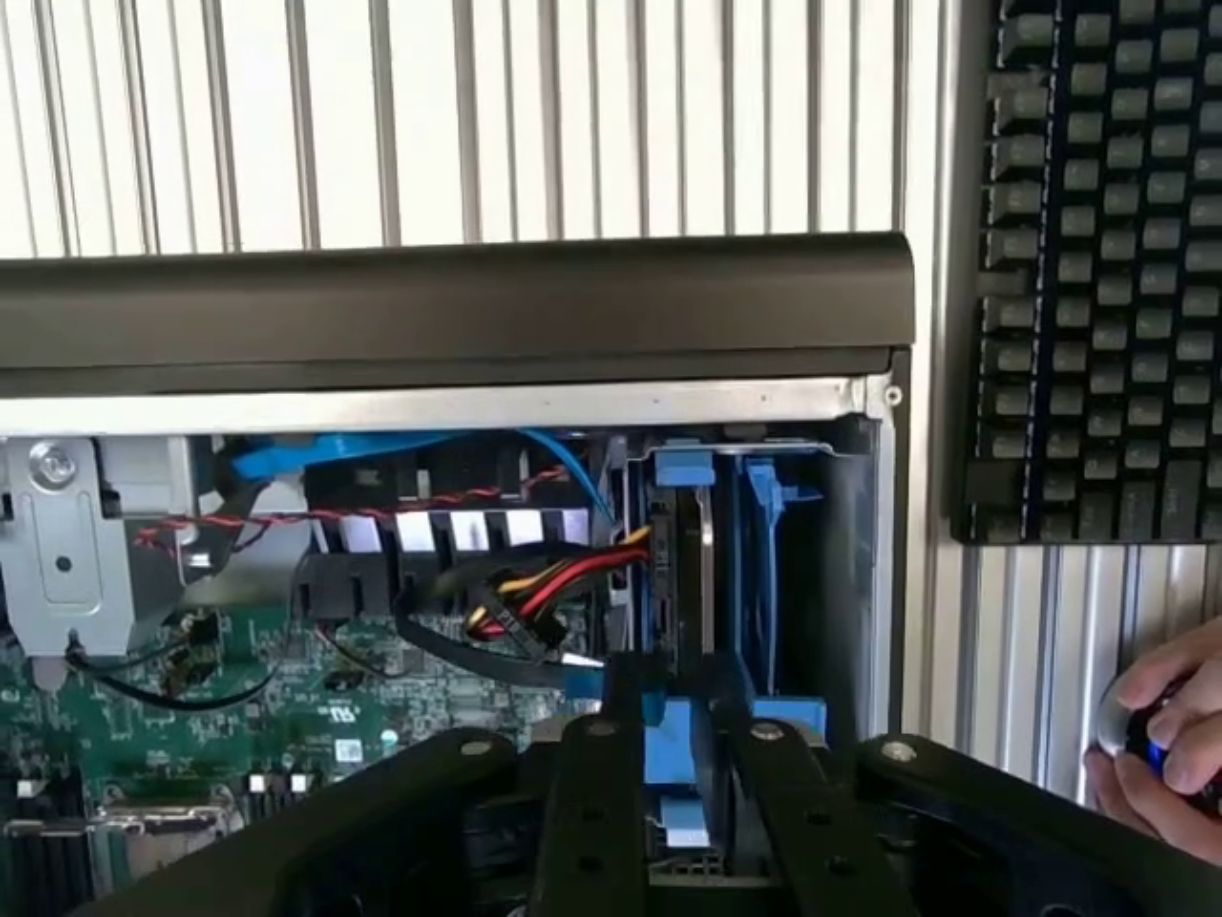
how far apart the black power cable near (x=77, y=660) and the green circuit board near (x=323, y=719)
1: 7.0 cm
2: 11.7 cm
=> 2
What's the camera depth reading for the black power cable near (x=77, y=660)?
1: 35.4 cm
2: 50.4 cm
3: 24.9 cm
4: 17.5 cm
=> 1
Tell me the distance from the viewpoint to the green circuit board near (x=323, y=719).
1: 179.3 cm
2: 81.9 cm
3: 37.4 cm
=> 3
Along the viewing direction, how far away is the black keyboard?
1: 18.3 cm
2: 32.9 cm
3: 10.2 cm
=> 2
